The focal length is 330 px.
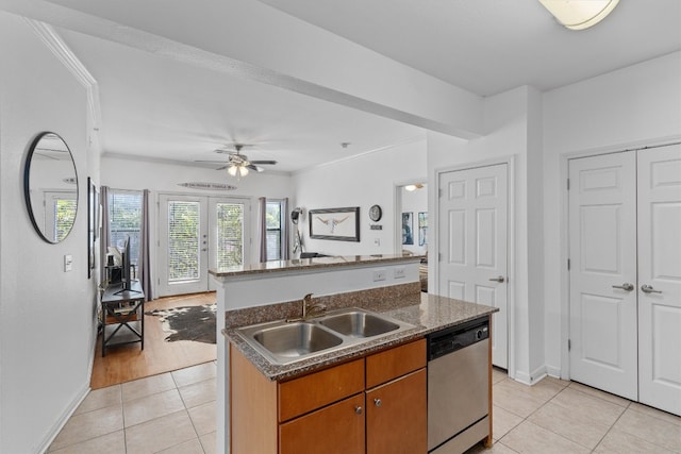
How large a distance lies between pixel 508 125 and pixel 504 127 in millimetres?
31

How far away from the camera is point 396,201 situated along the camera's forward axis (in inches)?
212

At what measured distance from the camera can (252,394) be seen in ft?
5.02

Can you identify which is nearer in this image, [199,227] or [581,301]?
[581,301]

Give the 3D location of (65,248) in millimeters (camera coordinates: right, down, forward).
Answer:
(-2055, 159, 2502)

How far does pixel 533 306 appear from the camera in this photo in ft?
10.2

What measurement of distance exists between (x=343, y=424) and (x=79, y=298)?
8.39 feet

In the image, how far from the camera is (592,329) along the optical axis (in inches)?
116

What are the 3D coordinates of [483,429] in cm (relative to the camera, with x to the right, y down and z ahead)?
(92, 130, 215)

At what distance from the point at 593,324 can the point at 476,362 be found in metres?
1.61

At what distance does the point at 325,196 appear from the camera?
702 centimetres

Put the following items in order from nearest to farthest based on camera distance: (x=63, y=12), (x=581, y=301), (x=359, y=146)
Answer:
(x=63, y=12)
(x=581, y=301)
(x=359, y=146)

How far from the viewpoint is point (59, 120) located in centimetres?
239

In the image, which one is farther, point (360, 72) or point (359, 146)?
point (359, 146)

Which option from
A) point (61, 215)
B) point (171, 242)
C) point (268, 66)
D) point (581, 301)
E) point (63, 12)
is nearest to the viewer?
point (63, 12)

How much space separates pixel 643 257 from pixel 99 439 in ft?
13.9

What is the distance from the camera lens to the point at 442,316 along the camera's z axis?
6.82 feet

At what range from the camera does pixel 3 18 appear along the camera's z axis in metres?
1.73

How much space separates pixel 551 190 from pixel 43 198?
158 inches

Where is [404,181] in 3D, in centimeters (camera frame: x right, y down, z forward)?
(100, -71, 520)

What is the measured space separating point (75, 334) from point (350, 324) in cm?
227

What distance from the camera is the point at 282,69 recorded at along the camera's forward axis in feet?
6.59
